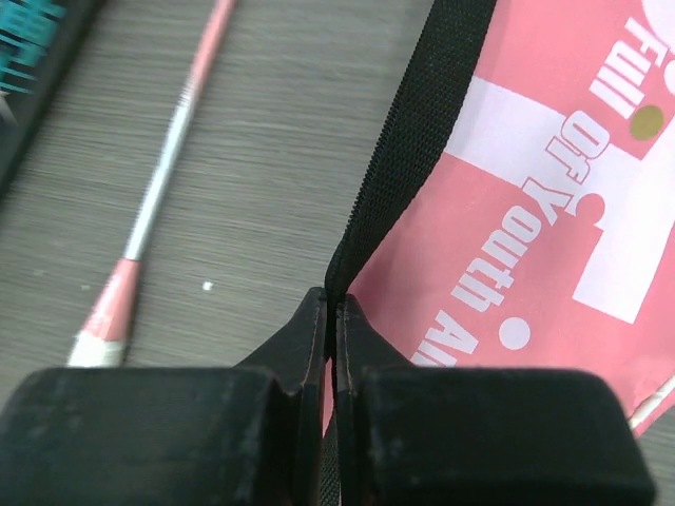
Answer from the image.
[request] Quick one: depth of pixel (x=577, y=47)?
1. 0.378 m 2. 0.181 m 3. 1.651 m 4. 0.790 m
[reply] 2
[request] How much distance lies between pixel (x=130, y=192) and pixel (x=436, y=293), point to point?
1. 0.180 m 2. 0.392 m 3. 0.853 m
[reply] 1
[request] Estimate the camera's range to pixel (x=130, y=192).
1. 0.392 m 2. 0.237 m 3. 0.649 m 4. 1.075 m
[reply] 2
[request] Depth check: which is nearer the camera, pixel (x=436, y=293) or pixel (x=160, y=135)?
1. pixel (x=436, y=293) 2. pixel (x=160, y=135)
[reply] 1
[request] Quick one: depth of pixel (x=42, y=205)?
1. 0.250 m 2. 0.078 m 3. 0.115 m 4. 0.170 m
[reply] 1
[request] From where this photo was taken, how far away is pixel (x=458, y=71)?
1. 0.169 m 2. 0.307 m
[reply] 1
[request] What's the depth to pixel (x=268, y=193)?
1. 0.777 m 2. 0.414 m 3. 0.117 m 4. 0.220 m
[reply] 4
[request] Please estimate how far pixel (x=160, y=135) lies from pixel (x=458, y=71).
1. 0.083 m 2. 0.043 m 3. 0.163 m 4. 0.022 m
[reply] 3
